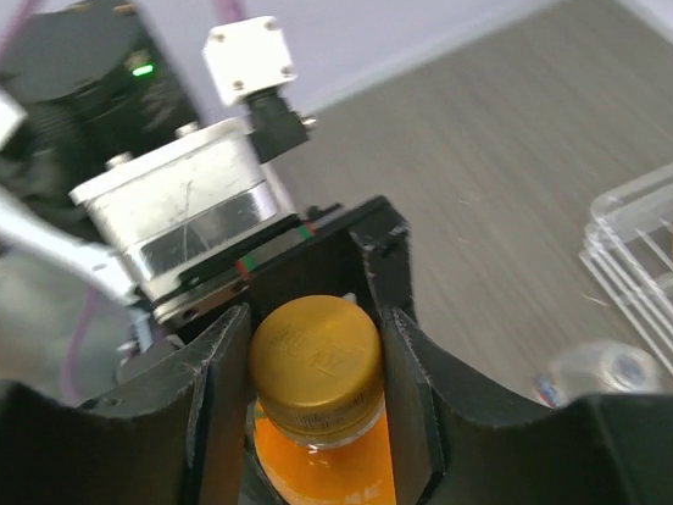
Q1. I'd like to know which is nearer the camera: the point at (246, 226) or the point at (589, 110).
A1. point at (246, 226)

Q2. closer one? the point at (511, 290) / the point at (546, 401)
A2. point at (546, 401)

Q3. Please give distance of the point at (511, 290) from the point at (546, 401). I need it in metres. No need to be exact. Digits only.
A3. 0.17

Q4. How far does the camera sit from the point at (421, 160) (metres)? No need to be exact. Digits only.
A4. 0.65

